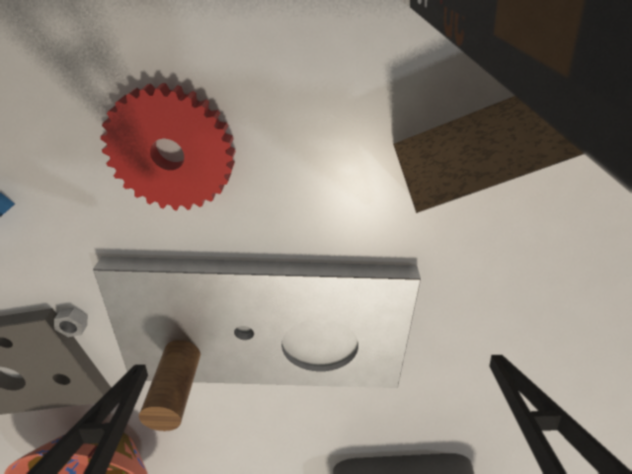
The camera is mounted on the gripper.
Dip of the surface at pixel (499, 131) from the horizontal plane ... 90°
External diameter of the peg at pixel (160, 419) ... 18 mm
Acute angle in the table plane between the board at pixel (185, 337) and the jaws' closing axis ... 3°
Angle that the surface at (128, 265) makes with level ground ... 89°
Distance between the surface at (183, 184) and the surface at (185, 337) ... 84 mm
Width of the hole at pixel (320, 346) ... 38 mm
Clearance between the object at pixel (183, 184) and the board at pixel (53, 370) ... 90 mm
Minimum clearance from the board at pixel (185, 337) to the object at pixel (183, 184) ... 30 mm
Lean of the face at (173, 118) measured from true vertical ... 90°
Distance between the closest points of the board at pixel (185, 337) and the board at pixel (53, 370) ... 22 mm
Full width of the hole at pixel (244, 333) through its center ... 10 mm
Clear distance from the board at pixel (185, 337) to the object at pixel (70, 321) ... 16 mm
